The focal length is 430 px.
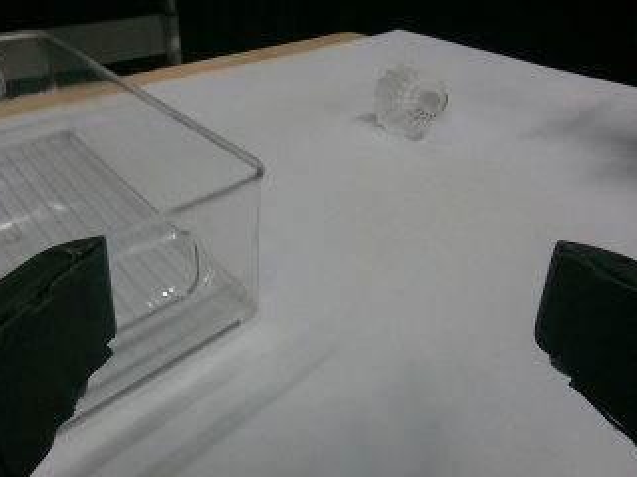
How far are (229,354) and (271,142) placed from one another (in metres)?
0.21

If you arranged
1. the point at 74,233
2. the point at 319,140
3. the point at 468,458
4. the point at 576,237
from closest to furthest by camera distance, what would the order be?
the point at 468,458 → the point at 74,233 → the point at 576,237 → the point at 319,140

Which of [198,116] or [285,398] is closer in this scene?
[285,398]

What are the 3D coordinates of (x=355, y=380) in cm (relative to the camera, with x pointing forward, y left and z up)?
(18.6, -1.5, -6.1)

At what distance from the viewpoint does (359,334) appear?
0.675ft

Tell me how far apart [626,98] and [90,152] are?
0.55 m

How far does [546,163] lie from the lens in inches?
14.37

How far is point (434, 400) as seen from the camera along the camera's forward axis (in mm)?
183

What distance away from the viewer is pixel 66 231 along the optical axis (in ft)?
0.79

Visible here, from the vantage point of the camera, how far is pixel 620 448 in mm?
177

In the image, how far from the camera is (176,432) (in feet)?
0.52

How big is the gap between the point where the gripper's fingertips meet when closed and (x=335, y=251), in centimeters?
13.8

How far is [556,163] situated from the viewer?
14.43 inches

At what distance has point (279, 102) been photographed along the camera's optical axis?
418 mm

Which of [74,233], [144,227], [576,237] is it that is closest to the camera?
[144,227]

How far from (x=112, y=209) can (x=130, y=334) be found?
0.13m

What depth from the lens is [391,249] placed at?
0.849ft

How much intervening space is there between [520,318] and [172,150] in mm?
194

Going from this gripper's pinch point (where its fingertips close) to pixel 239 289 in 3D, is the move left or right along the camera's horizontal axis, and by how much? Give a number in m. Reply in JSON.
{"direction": "left", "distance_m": 0.035}

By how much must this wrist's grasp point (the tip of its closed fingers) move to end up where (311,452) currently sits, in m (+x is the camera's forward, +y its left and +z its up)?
(0.046, 0.003, -0.072)

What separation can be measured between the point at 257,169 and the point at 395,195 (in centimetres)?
16.4

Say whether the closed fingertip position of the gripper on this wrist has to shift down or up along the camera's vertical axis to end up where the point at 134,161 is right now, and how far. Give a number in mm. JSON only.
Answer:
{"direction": "up", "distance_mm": 54}

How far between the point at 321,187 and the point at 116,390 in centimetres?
18.7

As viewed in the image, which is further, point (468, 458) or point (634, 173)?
point (634, 173)

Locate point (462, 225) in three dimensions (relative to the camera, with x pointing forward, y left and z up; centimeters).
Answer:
(28.5, -9.2, 0.8)

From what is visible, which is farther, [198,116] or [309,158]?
[198,116]

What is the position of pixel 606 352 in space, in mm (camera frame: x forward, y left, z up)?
(76, -48, -19)
